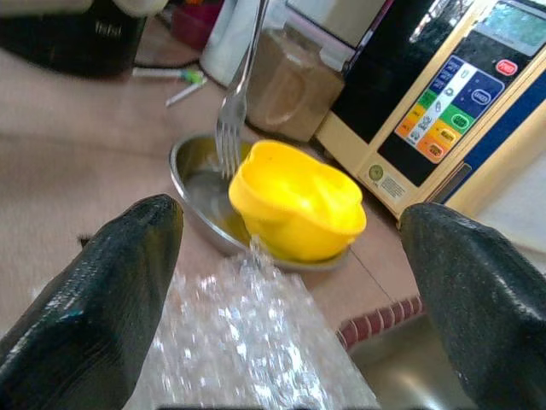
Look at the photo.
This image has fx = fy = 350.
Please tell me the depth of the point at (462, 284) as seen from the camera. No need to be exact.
7 centimeters
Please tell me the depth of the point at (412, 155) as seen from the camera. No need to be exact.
40 centimeters
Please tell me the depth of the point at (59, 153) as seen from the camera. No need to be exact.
24 centimeters
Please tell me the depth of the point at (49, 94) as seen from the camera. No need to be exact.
29 centimeters
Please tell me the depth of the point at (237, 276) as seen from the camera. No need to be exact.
18 centimeters
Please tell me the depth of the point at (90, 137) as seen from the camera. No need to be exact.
28 centimeters
